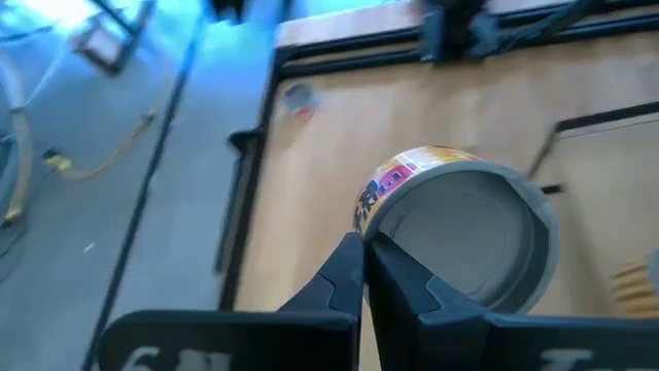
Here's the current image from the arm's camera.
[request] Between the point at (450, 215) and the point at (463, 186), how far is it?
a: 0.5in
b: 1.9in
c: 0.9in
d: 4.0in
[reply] a
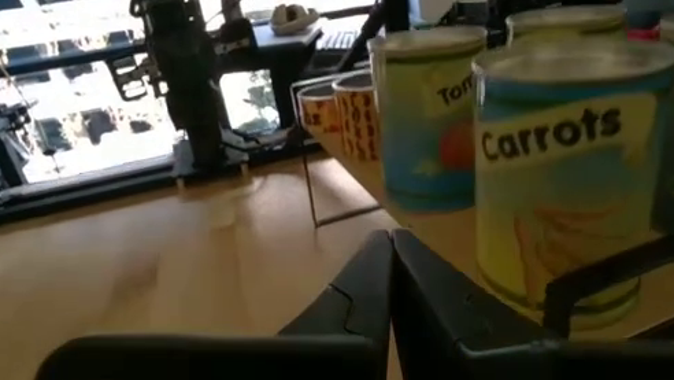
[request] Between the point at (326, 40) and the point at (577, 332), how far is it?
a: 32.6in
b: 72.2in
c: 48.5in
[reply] c
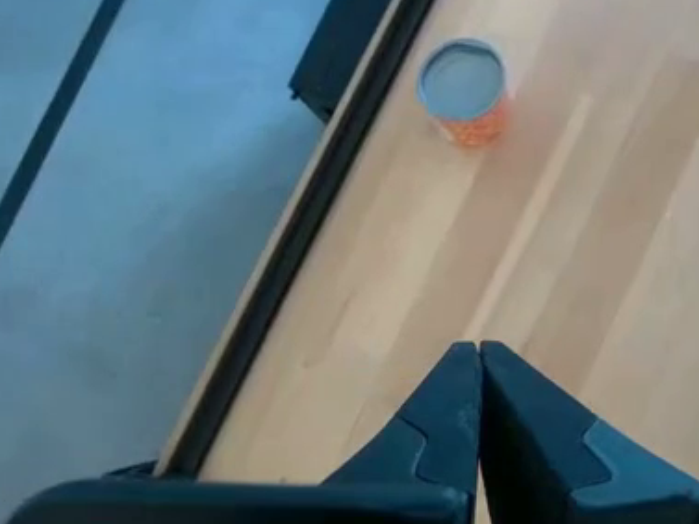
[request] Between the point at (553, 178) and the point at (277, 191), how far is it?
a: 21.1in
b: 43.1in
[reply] b
